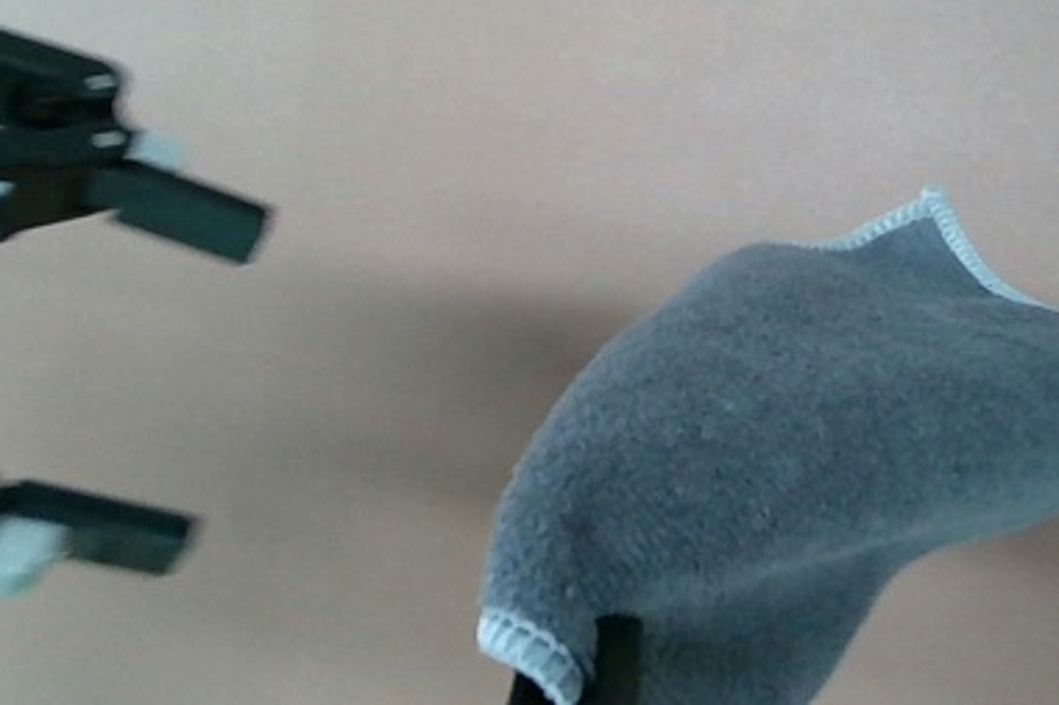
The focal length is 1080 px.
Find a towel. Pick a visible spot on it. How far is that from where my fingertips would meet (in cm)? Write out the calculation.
Where the fingertips would meet: at (590, 681), depth ≈ 16.4 cm
Towel: at (843, 408), depth ≈ 19.5 cm
Ahead = object depth - fingertip depth = 19.5 - 16.4 = 3.1 cm
Right of the fingertips ≈ 4.3 cm
Down from the fingertips ≈ -3.8 cm
Total distance = √(ahead² + right² + down²) = √(3.1² + 4.3² + (-3.8)²) = 6.5 cm
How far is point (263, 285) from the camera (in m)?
0.67
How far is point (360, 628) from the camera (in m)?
0.64
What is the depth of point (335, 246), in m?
0.64
